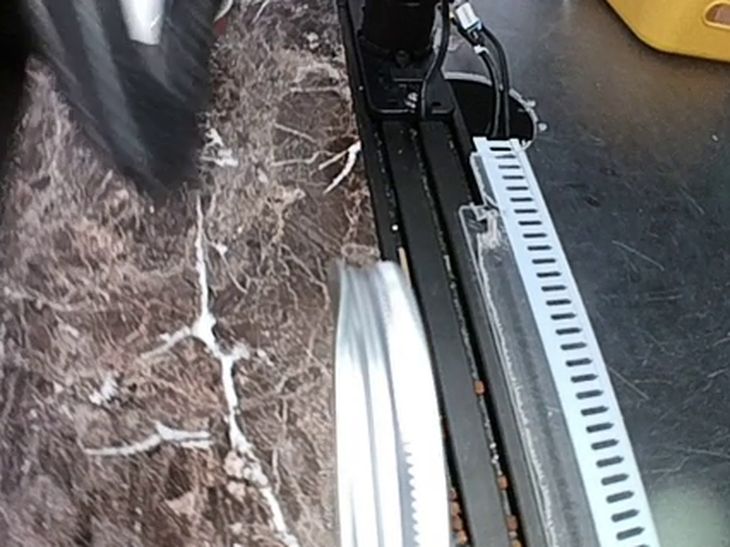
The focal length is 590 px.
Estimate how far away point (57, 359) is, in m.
0.303
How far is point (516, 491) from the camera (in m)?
0.297
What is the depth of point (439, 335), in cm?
34.9
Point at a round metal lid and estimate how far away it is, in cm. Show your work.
Position in the image: (391, 458)
Edges: (338, 467), (445, 464)
Apparent size = √((445 - 338)² + (467 - 464)²) = 107 px
True size ≈ 1.2 cm
Distance from the camera = focal length × true size / apparent size = 590 × 1.2 / 107 = 6.6 cm
